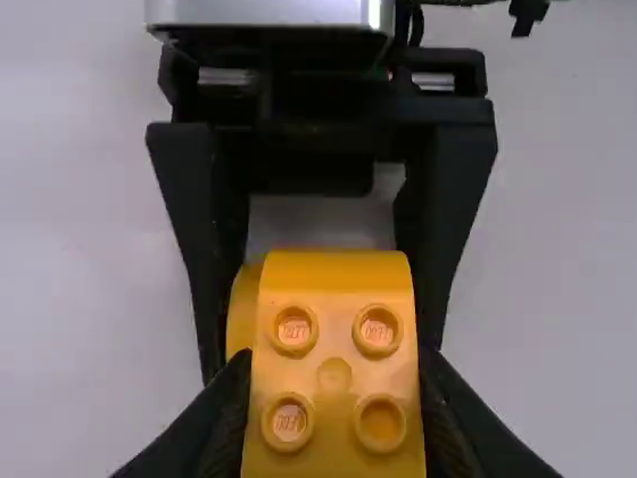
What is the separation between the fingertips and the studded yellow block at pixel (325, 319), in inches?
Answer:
I estimate 0.6 in.
